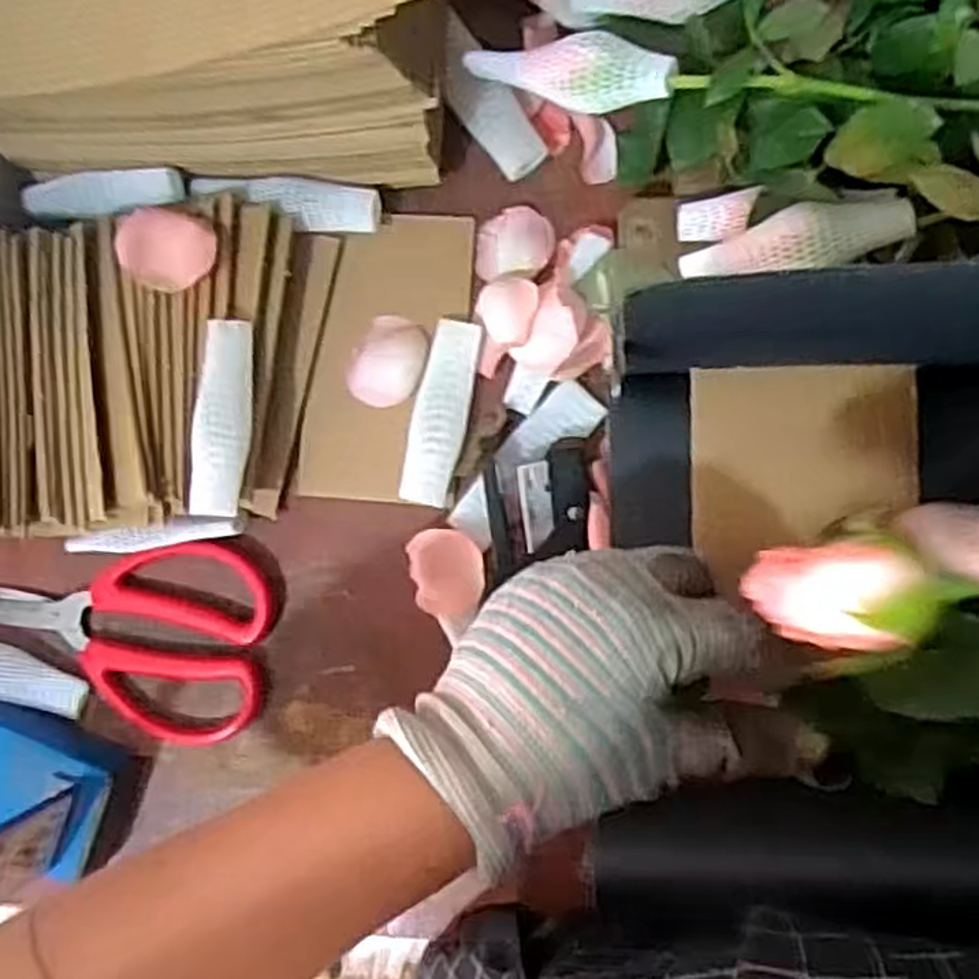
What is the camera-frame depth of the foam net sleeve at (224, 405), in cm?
41.7
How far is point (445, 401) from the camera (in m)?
0.430
